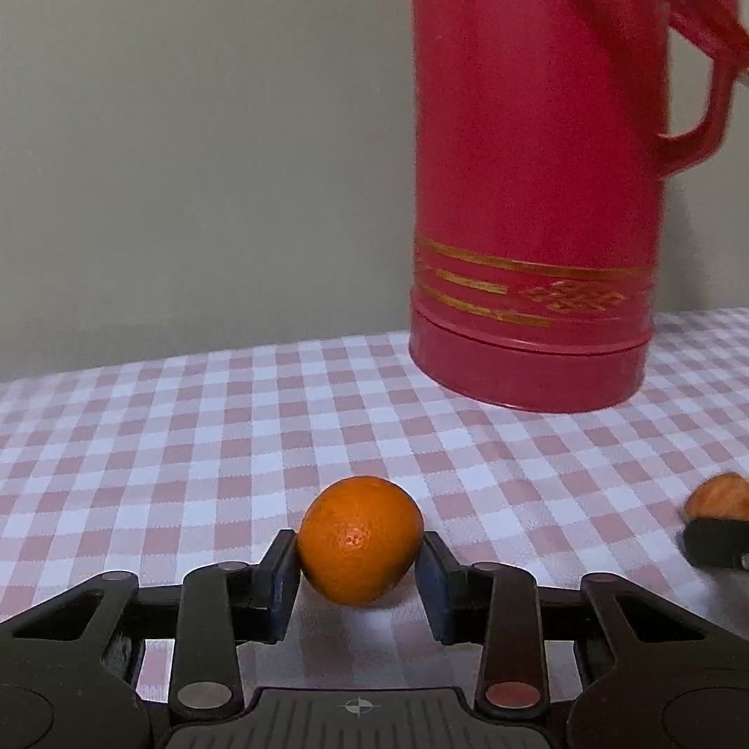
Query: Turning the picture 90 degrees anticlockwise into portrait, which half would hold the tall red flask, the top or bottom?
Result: top
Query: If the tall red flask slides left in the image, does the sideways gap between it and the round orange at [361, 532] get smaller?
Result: yes
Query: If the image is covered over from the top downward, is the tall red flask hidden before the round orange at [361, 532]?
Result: yes
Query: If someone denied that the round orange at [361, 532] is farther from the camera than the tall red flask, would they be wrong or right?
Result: right
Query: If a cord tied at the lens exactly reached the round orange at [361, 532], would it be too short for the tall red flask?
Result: yes
